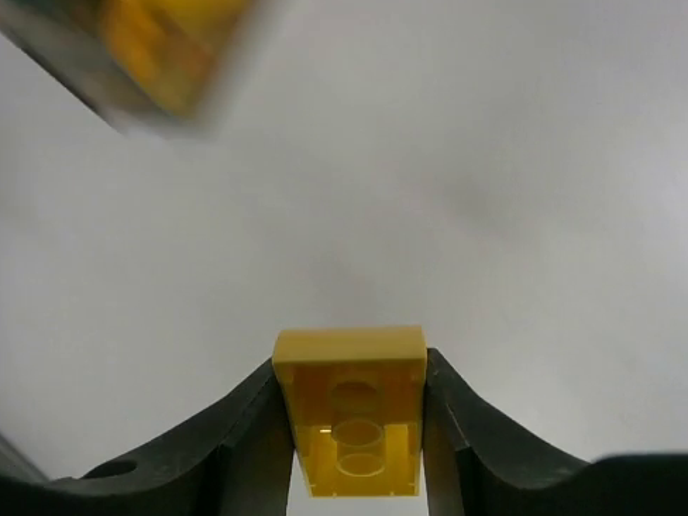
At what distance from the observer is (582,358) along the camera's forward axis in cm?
24.2

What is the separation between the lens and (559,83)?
0.230 m

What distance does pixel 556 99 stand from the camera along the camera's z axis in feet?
0.759

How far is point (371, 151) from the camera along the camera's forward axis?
26.3 centimetres

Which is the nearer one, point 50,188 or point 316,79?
point 316,79

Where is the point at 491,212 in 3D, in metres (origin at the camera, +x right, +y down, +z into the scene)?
(0.066, -0.020, 0.247)

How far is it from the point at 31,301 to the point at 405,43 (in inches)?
10.74

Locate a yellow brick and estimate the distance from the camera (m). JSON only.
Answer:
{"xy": [348, 441], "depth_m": 0.132}

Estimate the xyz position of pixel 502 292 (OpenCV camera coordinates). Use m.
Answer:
(0.073, 0.016, 0.250)

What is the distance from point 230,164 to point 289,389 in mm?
190

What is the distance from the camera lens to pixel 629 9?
0.217 m

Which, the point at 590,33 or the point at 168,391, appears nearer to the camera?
the point at 590,33

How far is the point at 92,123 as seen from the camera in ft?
1.039

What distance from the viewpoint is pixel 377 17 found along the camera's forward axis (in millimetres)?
253

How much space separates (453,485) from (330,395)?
0.055m

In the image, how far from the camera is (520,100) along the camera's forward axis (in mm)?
236

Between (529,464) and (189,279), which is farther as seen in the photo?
(189,279)

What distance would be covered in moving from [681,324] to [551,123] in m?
0.102
